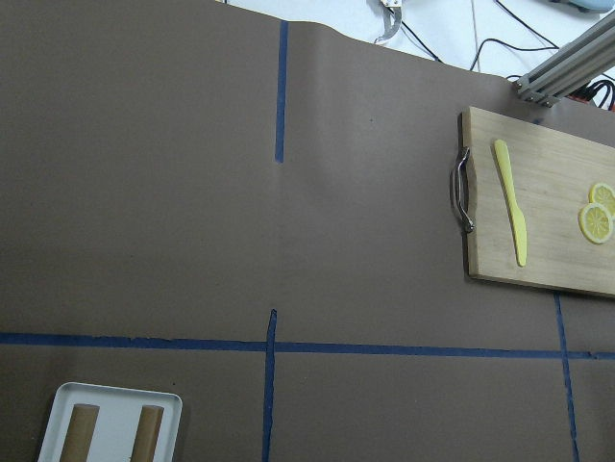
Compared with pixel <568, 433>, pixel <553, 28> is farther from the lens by 37 cm.
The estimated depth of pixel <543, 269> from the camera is 59 cm.
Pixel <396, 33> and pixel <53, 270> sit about 63 cm from each other.
